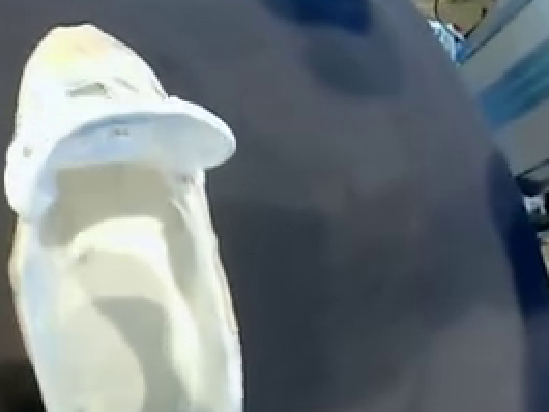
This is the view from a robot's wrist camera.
Operator: Where along the depth axis is the point at (154, 5), counting from the camera?
Robot: Its depth is about 327 mm.
Operator: Where along the depth axis is the point at (473, 197), counting from the camera?
Robot: Its depth is about 379 mm.
Operator: Where along the depth axis is the point at (452, 400), counting from the camera?
Robot: Its depth is about 311 mm.
Operator: Where along the depth axis is the point at (407, 48), counting from the camera?
Robot: Its depth is about 411 mm.
Operator: Where along the depth axis is the point at (492, 253), counting from the camera?
Robot: Its depth is about 369 mm.
Operator: Where along the depth axis is the point at (342, 17), counting from the camera?
Robot: Its depth is about 392 mm.
Operator: From the camera, how far is the point at (344, 315)?
Robot: The camera is 295 mm from the point at (344, 315).
